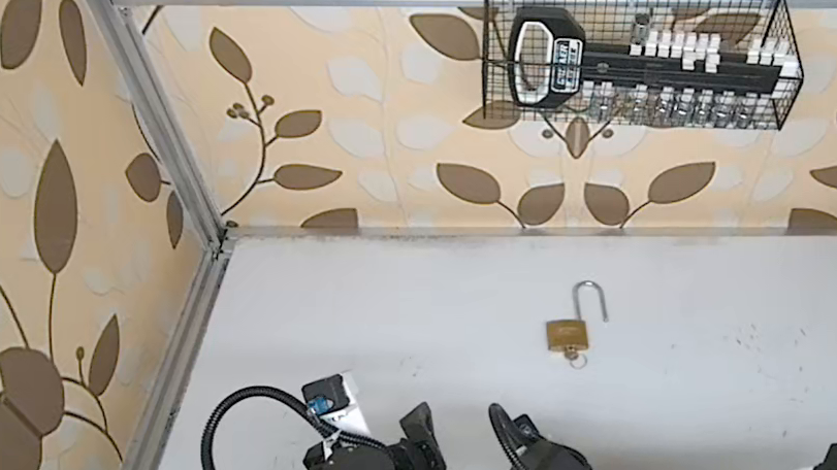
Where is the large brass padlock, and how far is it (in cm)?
(562, 332), 108.4 cm
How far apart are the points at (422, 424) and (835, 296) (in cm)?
70.6
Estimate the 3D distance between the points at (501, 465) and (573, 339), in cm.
40.9
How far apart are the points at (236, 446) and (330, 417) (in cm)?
9.3
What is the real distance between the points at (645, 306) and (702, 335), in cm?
9.4
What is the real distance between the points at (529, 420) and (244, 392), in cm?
30.6
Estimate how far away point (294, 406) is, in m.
0.671
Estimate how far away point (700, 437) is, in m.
0.988
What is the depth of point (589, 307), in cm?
113.2
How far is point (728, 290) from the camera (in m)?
1.145
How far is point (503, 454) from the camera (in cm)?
70.3
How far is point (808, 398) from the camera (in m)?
1.035
